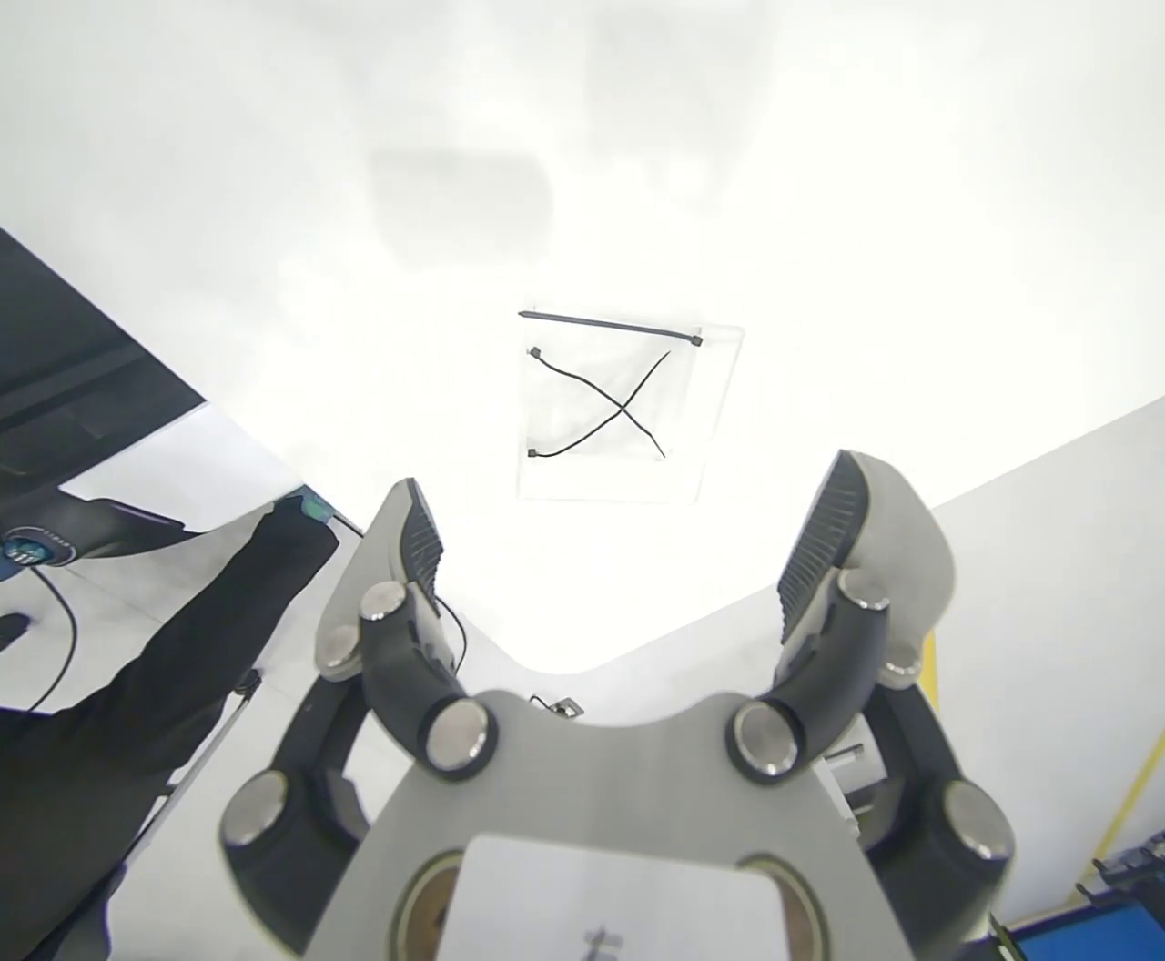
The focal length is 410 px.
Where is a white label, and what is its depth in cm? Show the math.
Pixel: (523, 899)
Edges: (453, 897), (780, 897)
Span in the image = 780 - 453 = 327 px
Physical span ~ 3.6 cm
Distance = focal length * physical span / span in the image = 410 * 3.6 / 327 = 4.5 cm
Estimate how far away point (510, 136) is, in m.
0.160
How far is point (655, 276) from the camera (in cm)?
19.3
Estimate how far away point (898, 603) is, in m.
0.071
